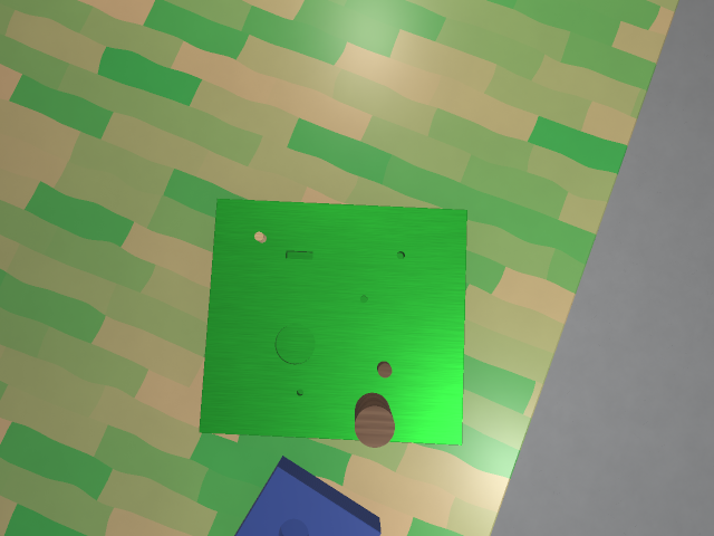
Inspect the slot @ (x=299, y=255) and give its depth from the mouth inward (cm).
0.6

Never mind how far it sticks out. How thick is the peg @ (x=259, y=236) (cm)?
0.7

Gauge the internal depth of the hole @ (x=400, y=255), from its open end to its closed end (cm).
1.0

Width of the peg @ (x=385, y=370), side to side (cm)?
1.0

